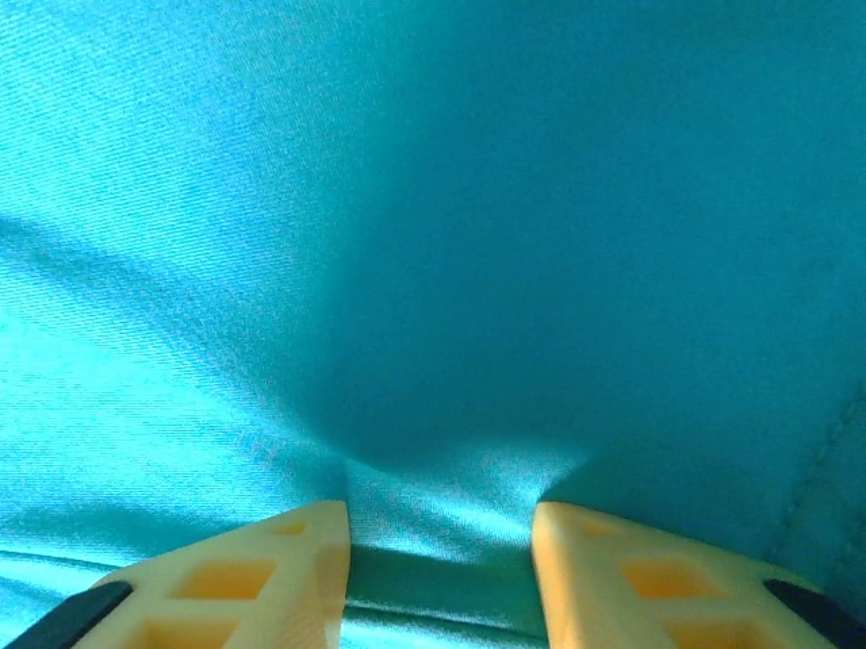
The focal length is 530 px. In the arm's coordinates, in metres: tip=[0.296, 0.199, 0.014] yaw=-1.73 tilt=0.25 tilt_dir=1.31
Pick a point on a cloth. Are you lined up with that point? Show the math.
Cloth: at (447, 264)
Spot straight below the gripper: (445, 518)
Gap right in the image: about 0.000 m
Gap up in the image: about 0.048 m
Image right, in the arm's axes = (cos(yaw), sin(yaw)) = (cos(-1.73), sin(-1.73)) = (-0.159, -0.987)
Image up, in the arm's axes = (-sin(yaw), cos(yaw)) = (0.987, -0.159)
Move = gap right * image right + gap up * image up = 0.000 * (-0.159, -0.987) + 0.048 * (0.987, -0.159) = (0.047, -0.008) m
Goal = tip + move = (0.296, 0.199) + (0.047, -0.008) = (0.343, 0.191) m
Distance to move = sqrt(0.047^2 + (-0.008)^2) = 0.048 m
Lined up (within 0.02 m)? 0.048 >= 0.02, so no
